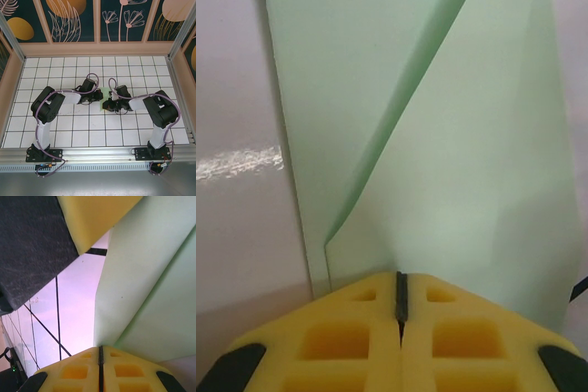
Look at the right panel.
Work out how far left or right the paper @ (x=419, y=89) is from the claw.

0.4 centimetres right

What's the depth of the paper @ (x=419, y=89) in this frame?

10.3 centimetres

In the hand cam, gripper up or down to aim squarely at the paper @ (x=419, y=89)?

Up

